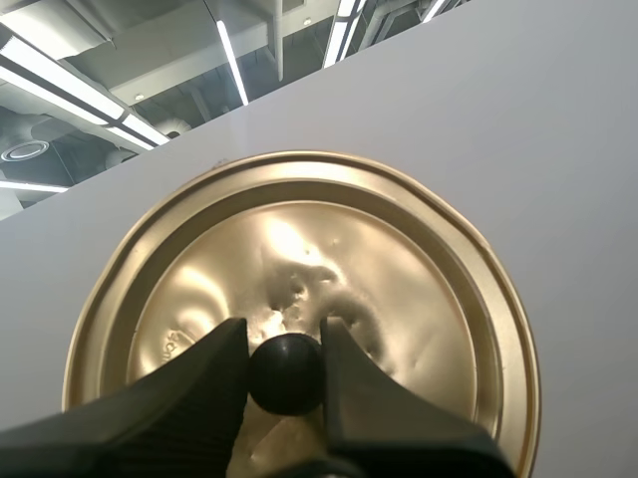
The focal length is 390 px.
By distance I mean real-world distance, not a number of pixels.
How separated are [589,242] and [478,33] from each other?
0.498 feet

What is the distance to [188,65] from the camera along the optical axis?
0.415m

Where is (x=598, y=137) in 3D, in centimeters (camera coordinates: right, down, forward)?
(17.3, -6.3, 24.3)

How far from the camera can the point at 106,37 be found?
1.331 ft

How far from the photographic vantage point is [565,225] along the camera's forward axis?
0.749ft

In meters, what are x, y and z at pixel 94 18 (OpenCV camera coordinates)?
(-0.243, -0.229, 0.403)

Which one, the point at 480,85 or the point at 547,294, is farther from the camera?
the point at 480,85

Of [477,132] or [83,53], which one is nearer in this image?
[477,132]

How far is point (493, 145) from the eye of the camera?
24.0 centimetres

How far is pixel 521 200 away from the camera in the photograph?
0.231 m

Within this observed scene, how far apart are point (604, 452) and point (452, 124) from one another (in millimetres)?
199

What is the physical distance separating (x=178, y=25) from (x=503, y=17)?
0.324 m

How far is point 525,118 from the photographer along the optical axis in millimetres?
246

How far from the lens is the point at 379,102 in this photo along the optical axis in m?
0.237

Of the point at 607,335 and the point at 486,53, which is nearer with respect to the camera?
the point at 607,335

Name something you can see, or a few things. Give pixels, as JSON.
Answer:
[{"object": "gold lid", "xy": [300, 250]}]

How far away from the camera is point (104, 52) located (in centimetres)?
40.6
